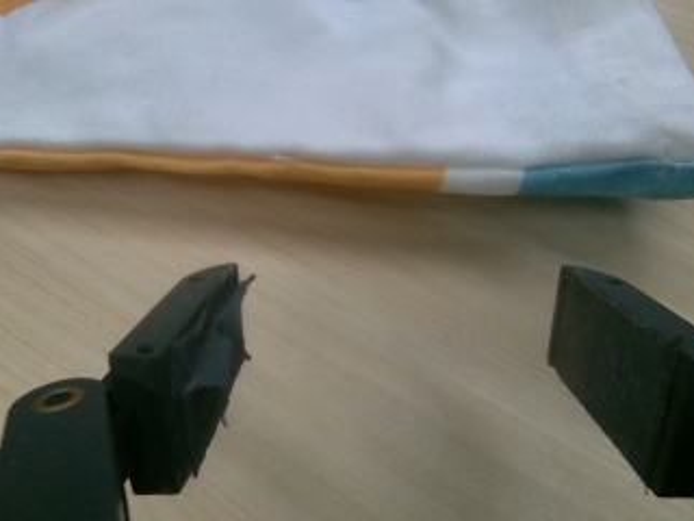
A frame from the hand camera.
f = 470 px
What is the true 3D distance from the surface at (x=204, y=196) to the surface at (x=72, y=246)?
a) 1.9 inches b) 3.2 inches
a) 1.9 inches
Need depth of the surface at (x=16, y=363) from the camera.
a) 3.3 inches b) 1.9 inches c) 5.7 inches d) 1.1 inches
c) 5.7 inches
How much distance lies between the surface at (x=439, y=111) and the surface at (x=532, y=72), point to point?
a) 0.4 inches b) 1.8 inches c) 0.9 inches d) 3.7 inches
b) 1.8 inches
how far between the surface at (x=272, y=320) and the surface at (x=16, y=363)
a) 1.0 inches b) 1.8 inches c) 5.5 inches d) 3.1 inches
d) 3.1 inches
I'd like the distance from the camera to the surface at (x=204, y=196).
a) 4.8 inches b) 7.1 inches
b) 7.1 inches
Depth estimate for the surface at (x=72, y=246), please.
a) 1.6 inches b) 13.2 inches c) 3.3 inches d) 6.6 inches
d) 6.6 inches
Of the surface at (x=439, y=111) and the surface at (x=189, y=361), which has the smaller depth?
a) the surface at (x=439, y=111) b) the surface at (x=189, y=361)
b) the surface at (x=189, y=361)
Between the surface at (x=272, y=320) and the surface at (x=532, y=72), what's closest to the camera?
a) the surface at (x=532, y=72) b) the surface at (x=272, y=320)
b) the surface at (x=272, y=320)
